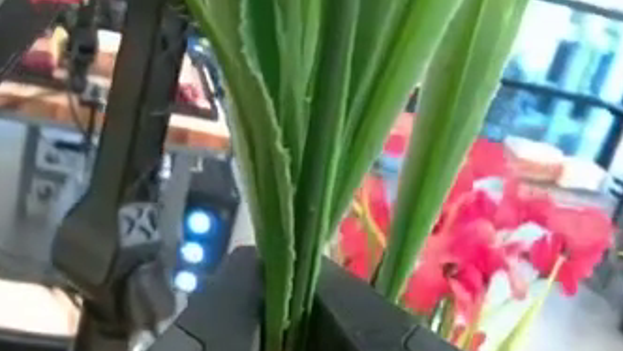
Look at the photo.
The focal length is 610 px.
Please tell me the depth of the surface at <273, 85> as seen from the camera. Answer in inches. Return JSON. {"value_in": 3.4}
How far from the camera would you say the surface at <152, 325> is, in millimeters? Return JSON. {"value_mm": 471}
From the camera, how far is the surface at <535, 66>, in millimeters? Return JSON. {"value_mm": 4784}
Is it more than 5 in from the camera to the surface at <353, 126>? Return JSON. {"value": false}
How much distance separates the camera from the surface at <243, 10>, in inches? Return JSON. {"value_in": 3.2}
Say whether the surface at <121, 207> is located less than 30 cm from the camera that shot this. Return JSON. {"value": false}
